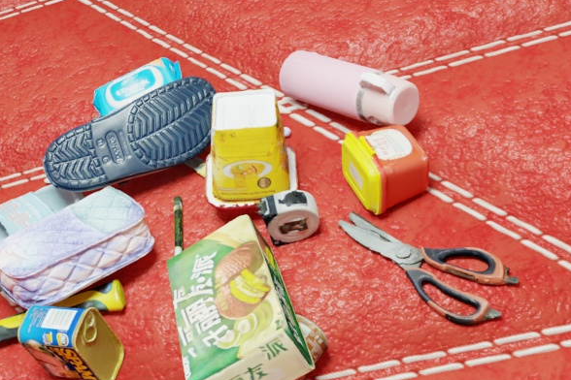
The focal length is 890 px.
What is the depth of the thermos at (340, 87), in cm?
113.1
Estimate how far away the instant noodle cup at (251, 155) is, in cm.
109.2
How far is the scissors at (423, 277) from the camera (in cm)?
99.2
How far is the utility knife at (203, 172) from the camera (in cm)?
116.7
